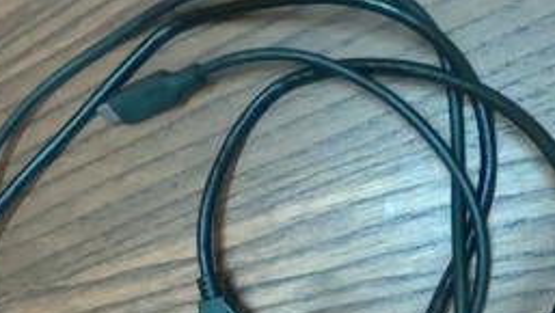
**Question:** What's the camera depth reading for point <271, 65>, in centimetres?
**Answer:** 23.5

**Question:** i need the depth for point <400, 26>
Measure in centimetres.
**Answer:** 22.3

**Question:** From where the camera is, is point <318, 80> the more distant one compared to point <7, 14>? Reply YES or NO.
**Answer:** NO

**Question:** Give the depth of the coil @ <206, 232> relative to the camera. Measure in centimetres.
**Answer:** 22.8

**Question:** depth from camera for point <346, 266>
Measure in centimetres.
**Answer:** 21.7

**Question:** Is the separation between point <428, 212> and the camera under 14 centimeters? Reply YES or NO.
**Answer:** NO

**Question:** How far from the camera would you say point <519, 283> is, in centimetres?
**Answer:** 20.0

